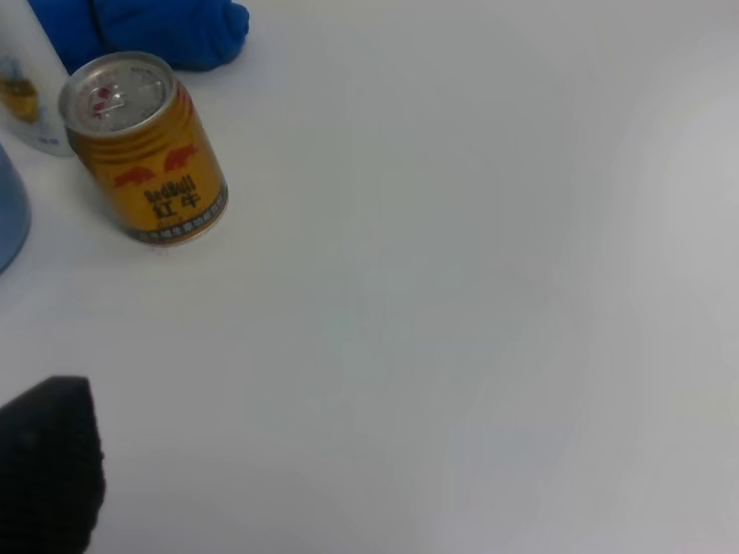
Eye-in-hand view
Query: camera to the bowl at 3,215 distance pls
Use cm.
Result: 45.1 centimetres
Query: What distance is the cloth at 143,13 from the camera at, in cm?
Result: 51.5 centimetres
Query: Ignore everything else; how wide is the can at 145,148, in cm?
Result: 6.3 centimetres
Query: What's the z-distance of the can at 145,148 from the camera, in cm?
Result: 41.3 centimetres
